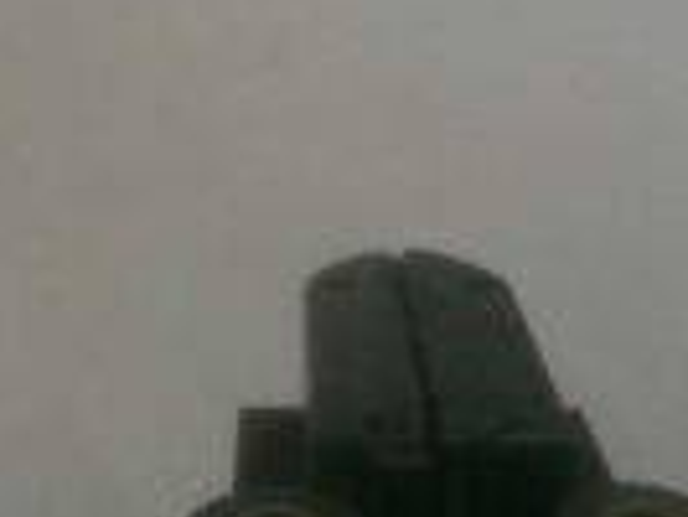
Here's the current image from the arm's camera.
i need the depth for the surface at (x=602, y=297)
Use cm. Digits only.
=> 19.2
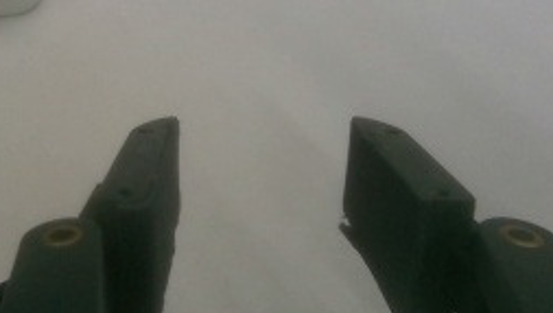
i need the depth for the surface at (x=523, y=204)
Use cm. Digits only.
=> 18.1
